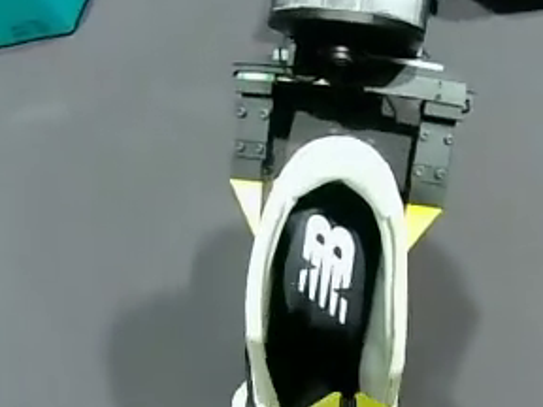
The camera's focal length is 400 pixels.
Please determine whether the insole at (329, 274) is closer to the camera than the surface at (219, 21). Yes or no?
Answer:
yes
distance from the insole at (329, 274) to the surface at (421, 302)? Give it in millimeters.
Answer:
82 millimeters
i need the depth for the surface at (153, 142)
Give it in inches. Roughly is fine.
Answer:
12 inches
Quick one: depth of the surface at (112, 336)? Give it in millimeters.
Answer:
286 millimeters
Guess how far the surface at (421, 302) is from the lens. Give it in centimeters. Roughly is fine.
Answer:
26 centimeters
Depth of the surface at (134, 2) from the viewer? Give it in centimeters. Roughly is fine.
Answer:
32 centimeters
